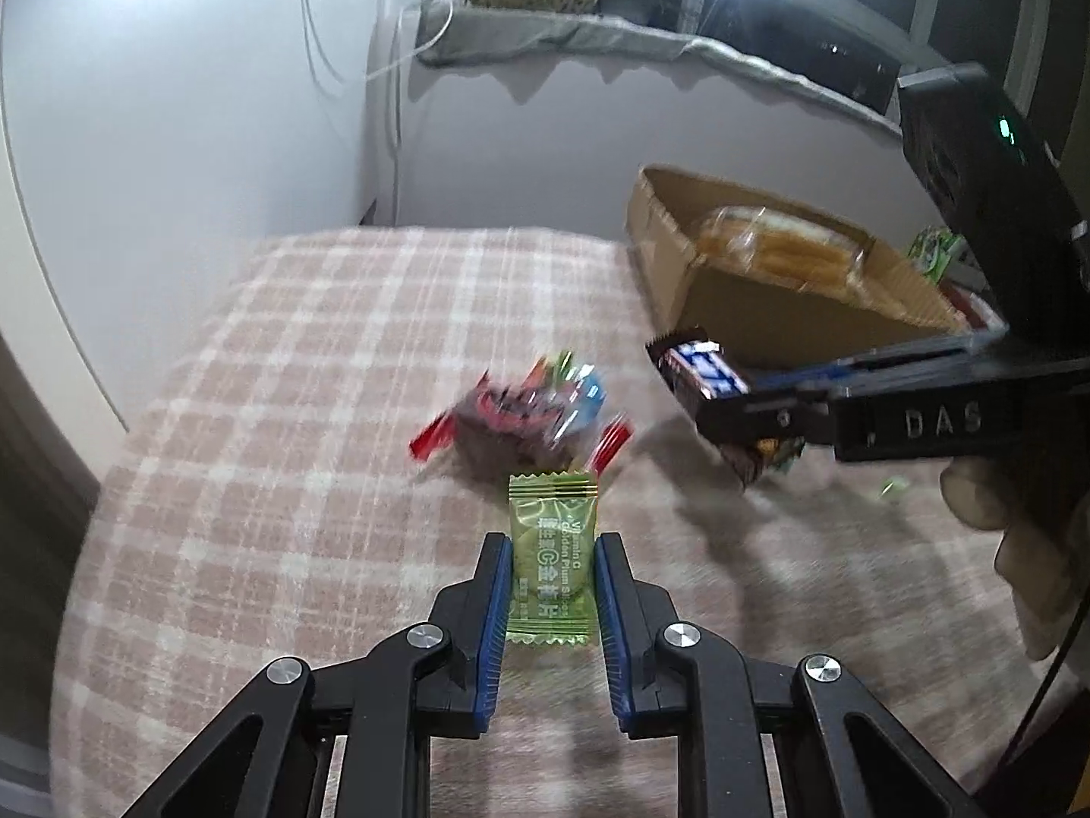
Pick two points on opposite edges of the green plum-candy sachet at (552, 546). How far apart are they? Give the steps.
Real span ≈ 4.6 cm
Edge pixels: (551, 644), (554, 472)
Span in the image = √((554 − 551)² + (644 − 472)²) = 172 px
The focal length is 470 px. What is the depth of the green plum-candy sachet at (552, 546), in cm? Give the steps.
Distance = focal length × real span / span in the image = 470 × 4.6 / 172 = 12.6 cm
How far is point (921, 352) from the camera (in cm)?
13.4
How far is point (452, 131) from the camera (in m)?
0.60
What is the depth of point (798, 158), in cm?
63.7
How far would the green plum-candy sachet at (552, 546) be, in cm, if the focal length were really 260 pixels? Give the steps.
Distance = focal length × real span / span in the image = 260 × 4.6 / 172 = 7.0 cm
